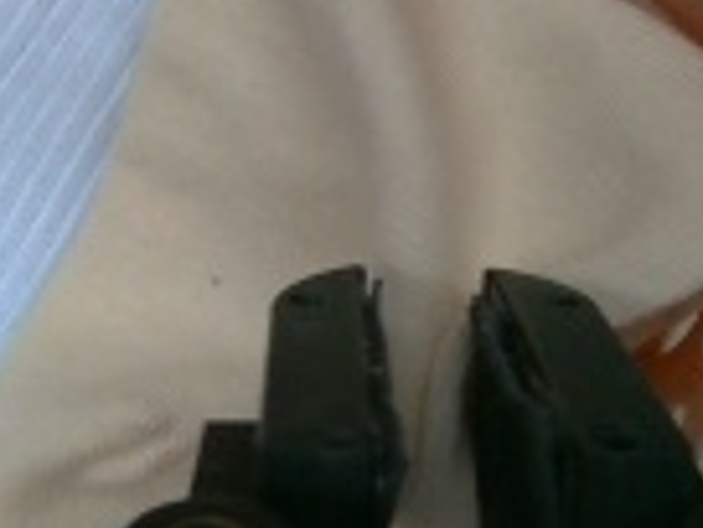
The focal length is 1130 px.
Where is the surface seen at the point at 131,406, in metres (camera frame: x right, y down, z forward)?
(-0.024, 0.015, 0.120)

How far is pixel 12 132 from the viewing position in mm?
149

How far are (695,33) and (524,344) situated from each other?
0.044 m

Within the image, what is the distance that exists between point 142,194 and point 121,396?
0.86 inches

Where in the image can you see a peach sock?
[369, 116]

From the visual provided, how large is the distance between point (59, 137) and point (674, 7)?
81 millimetres

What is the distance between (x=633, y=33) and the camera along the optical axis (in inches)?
4.34

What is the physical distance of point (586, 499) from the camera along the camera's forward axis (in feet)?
0.240

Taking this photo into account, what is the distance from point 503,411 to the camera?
0.288 feet

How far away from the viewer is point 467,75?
112 mm

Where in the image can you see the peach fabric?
(426, 375)

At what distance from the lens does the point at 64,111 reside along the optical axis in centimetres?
15.1

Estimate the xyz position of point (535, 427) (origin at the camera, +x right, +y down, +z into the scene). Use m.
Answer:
(0.013, 0.012, 0.080)

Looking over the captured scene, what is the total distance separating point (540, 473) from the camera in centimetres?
7.8

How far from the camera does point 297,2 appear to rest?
4.21 inches
